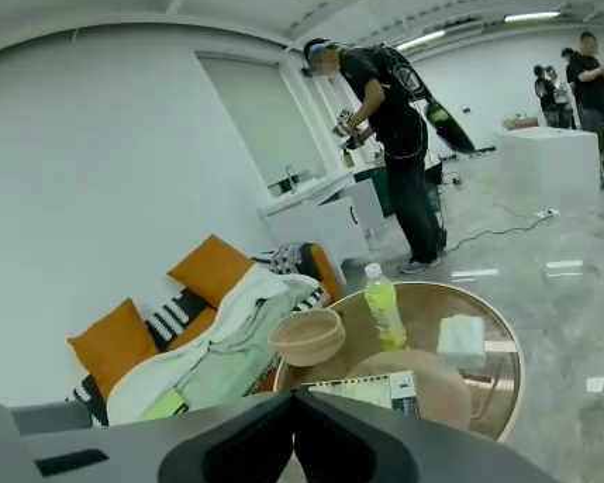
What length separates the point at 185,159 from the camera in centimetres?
136.9

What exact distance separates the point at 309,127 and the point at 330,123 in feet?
1.637

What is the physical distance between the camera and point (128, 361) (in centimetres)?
65.7

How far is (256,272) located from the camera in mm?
1213

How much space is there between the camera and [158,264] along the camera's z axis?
1.092 meters

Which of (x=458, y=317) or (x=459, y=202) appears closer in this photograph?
(x=458, y=317)

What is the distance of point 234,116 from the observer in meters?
2.015

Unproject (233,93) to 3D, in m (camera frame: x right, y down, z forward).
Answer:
(-0.701, -1.593, 2.063)

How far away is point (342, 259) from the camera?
63.50 inches

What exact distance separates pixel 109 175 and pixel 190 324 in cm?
98.9

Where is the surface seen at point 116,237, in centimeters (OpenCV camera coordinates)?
(-100.4, -7.0, 94.7)

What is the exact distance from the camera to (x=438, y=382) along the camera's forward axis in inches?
12.55

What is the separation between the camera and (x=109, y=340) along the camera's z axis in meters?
0.669

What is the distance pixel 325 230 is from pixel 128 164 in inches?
53.51

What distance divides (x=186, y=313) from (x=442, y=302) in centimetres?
121.0

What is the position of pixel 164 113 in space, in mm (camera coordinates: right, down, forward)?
(-947, -951, 1294)

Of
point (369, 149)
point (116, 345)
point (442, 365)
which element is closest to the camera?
point (442, 365)

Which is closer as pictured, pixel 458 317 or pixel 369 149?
pixel 458 317

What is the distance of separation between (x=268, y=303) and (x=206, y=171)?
110.9 centimetres

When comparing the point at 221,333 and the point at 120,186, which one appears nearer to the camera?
the point at 221,333

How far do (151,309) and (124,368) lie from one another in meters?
0.403

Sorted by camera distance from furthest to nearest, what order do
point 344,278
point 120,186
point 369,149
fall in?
1. point 369,149
2. point 344,278
3. point 120,186

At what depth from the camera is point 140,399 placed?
0.576 meters
